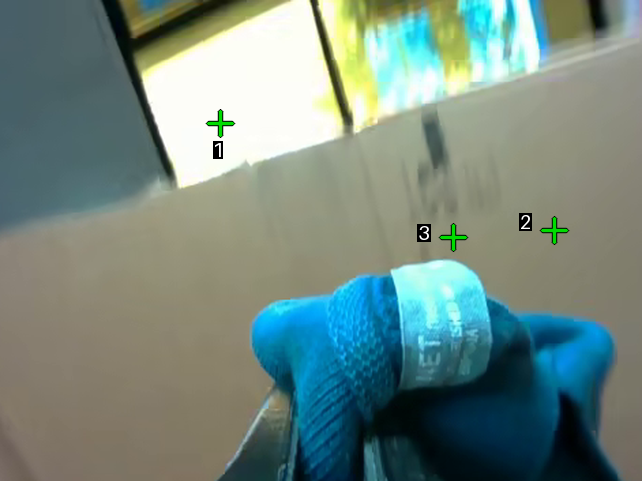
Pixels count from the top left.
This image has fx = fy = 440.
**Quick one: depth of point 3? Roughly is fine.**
544mm, roughly.

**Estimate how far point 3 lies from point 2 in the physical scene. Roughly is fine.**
I'd say 114mm.

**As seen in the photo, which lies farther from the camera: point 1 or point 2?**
The more distant is point 1.

